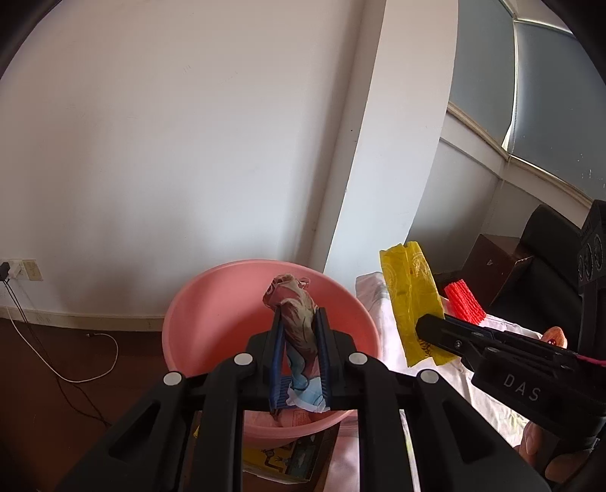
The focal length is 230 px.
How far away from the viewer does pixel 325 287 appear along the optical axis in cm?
30.6

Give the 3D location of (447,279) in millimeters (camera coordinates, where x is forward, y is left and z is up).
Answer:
(1322, -962, -146)

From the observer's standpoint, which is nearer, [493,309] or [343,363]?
[343,363]

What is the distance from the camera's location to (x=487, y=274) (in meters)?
0.618

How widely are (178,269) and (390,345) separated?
1.966 ft

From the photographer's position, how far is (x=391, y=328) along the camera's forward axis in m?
0.289

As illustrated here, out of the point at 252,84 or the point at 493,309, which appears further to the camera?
the point at 493,309

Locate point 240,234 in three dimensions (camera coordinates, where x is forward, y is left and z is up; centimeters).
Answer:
(63.3, 17.0, 6.4)

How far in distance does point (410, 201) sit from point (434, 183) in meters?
0.449

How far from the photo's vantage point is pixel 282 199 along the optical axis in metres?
0.616

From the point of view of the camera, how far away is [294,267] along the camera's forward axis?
31.5 cm

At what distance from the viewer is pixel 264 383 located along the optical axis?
0.072m

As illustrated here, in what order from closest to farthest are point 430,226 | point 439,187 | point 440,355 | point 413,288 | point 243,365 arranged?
point 243,365
point 440,355
point 413,288
point 439,187
point 430,226

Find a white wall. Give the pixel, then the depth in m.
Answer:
(171, 151), 0.446 m

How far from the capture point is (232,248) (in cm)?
64.8

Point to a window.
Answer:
[549, 95]

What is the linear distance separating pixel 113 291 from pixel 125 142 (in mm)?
471

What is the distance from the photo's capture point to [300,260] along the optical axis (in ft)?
2.461

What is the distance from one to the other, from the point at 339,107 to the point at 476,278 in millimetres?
714
